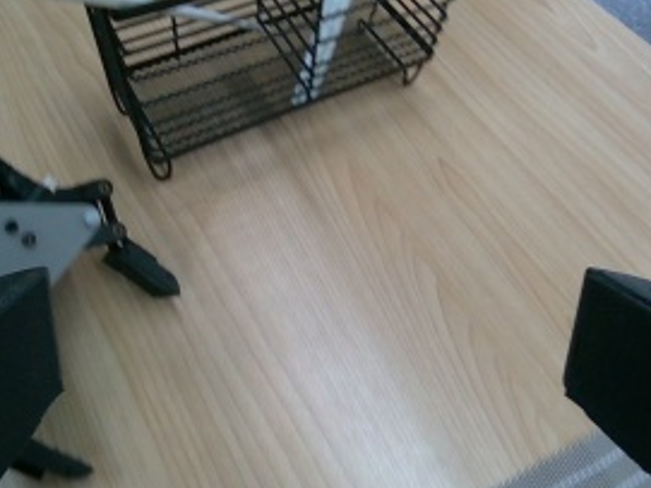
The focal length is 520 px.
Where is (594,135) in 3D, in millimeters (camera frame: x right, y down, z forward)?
(180, -73, 377)

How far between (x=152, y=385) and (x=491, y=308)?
190mm

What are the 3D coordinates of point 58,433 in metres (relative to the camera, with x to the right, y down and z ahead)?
(-0.133, 0.095, 0.244)

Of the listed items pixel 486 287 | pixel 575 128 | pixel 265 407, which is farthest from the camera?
pixel 575 128

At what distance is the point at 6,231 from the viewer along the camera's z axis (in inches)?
6.38

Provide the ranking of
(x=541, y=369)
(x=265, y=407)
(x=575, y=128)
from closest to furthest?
(x=265, y=407) → (x=541, y=369) → (x=575, y=128)

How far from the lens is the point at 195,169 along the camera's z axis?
0.330m

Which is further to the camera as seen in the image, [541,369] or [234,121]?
[234,121]

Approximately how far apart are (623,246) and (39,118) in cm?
38.1

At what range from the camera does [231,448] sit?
0.251m

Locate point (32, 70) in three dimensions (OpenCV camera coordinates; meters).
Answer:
(-0.213, -0.126, 0.358)

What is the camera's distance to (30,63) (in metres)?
0.361

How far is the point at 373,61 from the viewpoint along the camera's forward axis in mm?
391

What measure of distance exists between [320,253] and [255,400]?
0.307 ft

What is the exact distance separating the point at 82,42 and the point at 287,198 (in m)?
0.208

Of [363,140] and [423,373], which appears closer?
[423,373]

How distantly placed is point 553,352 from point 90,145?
30.5cm

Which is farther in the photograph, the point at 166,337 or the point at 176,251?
the point at 176,251

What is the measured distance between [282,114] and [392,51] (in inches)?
4.15

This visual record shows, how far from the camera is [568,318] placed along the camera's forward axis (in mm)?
306

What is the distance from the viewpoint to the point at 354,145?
35.3cm

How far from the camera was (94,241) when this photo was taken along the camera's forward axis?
237 millimetres

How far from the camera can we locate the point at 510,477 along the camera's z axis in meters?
0.260
